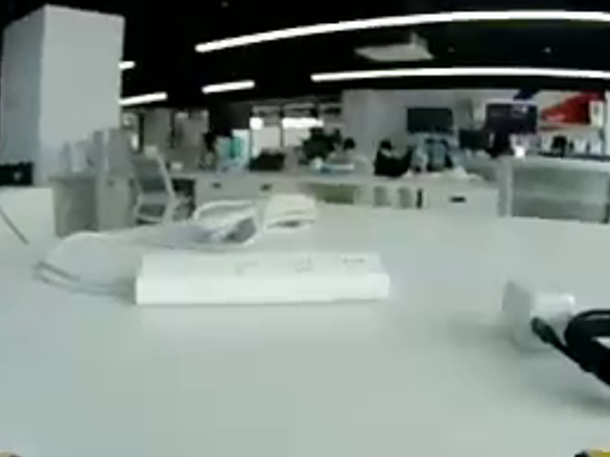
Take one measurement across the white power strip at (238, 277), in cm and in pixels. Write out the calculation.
Actual size ≈ 20.5 cm
Edge pixels: (137, 277), (387, 277)
Size in the image = 387 − 137 = 250 px
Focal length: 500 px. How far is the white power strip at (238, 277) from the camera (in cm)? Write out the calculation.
Depth = focal length × actual size / size in the image = 500 × 20.5 / 250 = 41.0 cm
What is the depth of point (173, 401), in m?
0.249
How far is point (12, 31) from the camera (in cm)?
459.5
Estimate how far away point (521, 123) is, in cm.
490.9
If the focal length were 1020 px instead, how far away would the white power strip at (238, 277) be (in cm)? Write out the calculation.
Depth = focal length × actual size / size in the image = 1020 × 20.5 / 250 = 83.6 cm
